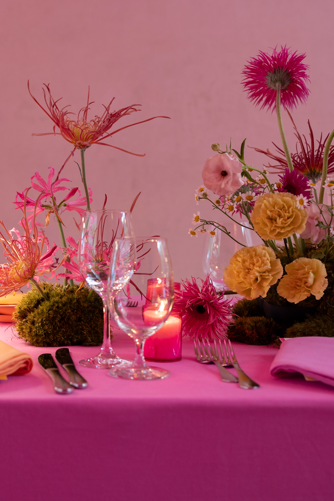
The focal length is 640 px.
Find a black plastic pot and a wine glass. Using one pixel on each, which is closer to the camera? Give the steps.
Black plastic pot: pixel (284, 312), depth ≈ 95.6 cm
Wine glass: pixel (99, 270), depth ≈ 84.8 cm
Depths: 84.8 < 95.6
Closer: wine glass
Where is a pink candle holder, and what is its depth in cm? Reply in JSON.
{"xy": [167, 332], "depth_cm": 83.5}
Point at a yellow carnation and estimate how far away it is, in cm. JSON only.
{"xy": [252, 271], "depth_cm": 87.0}
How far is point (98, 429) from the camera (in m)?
0.688
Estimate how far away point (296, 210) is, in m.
0.864
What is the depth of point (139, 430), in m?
0.690
